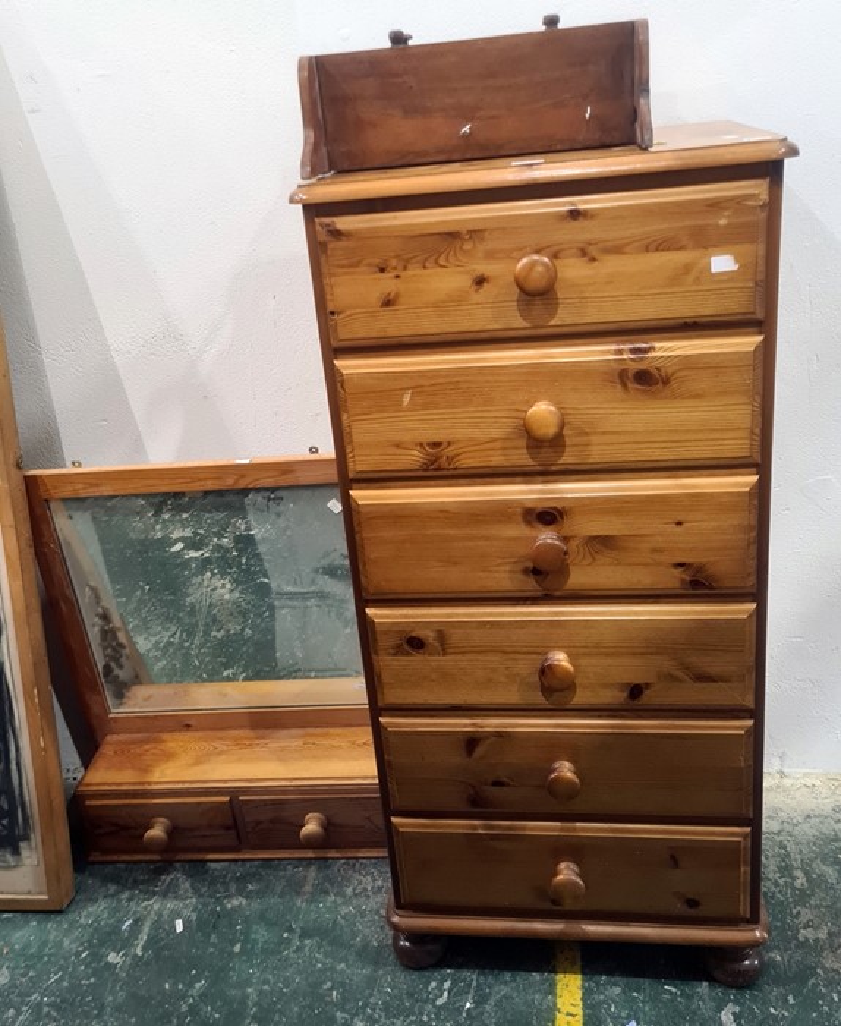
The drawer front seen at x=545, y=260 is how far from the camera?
Around 161.9 cm
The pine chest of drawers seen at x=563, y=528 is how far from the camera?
Around 174.1 cm
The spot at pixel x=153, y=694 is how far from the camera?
Around 239.8 cm
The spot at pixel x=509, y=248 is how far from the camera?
Around 162.9 cm
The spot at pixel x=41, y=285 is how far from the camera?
Around 219.9 cm
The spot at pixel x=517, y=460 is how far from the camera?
Around 172.1 cm
